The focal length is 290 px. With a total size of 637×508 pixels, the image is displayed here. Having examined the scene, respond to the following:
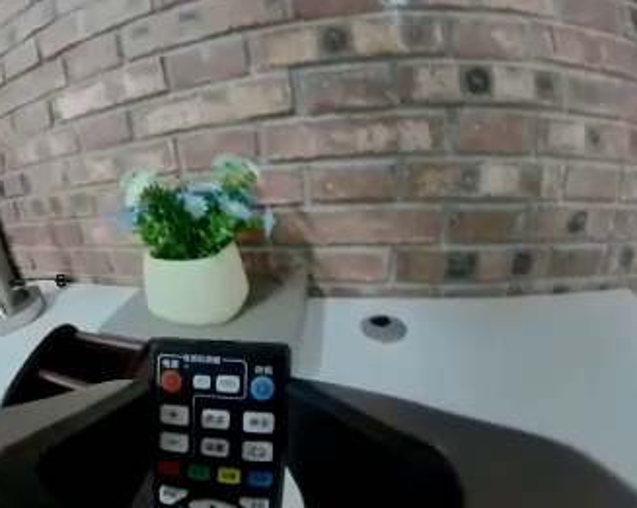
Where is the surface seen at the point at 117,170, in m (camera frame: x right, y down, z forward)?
(-0.312, -0.137, 0.382)

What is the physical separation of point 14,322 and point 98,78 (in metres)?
0.44

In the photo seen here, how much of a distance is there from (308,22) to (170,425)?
16.20 inches

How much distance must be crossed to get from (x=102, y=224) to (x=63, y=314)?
7.08 inches

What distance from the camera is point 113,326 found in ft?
0.96

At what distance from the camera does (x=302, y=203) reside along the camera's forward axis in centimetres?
40.8

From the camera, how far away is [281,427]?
99 mm

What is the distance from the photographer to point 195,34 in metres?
0.31

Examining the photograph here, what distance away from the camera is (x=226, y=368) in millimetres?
95

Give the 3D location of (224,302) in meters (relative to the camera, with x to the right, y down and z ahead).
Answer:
(-0.101, 0.055, 0.313)

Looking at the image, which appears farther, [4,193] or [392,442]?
[4,193]

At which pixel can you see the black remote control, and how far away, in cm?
(213, 507), 8.5 cm

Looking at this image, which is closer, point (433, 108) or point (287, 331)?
point (287, 331)

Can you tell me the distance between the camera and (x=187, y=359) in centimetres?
9.3

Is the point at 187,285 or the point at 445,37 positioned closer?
the point at 187,285

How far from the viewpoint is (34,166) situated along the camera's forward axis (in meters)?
0.37

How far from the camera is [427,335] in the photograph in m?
0.39

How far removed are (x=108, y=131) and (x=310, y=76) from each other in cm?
31.8
